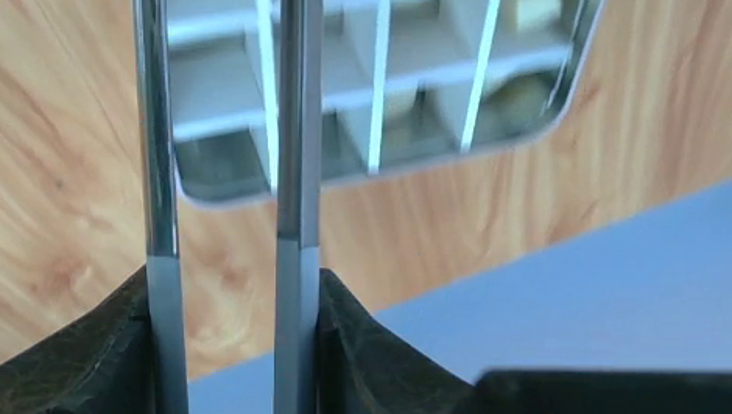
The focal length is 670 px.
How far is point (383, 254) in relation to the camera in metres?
0.46

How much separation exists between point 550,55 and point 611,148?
174mm

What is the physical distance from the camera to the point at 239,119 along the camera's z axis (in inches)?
10.51

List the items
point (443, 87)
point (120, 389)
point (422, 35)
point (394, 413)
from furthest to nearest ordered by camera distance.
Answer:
point (443, 87)
point (422, 35)
point (120, 389)
point (394, 413)

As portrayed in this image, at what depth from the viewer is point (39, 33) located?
26.3 cm

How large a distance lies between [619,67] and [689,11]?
0.04 meters

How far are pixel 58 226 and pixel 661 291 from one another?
43.9 centimetres

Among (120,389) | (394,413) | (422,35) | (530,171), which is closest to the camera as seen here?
(394,413)

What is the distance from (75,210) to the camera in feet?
1.12

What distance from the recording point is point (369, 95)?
279 millimetres

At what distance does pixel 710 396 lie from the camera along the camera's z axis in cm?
3.6

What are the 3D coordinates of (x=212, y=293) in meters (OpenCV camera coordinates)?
(-0.101, 0.056, 0.429)

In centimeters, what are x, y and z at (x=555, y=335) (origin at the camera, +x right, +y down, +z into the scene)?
(14.0, 9.7, 53.3)

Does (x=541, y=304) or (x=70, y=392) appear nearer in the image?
(x=70, y=392)

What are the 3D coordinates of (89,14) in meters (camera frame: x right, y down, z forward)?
(-0.116, -0.081, 0.266)

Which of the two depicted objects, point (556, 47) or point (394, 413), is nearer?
point (394, 413)

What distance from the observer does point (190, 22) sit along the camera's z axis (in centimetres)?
22.9

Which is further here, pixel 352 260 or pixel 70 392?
pixel 352 260

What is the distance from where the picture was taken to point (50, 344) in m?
0.09

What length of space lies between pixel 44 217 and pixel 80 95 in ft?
0.27

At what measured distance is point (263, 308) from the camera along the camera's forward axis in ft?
1.50

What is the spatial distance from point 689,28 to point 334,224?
0.23 meters

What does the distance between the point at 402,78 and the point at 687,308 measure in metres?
0.36
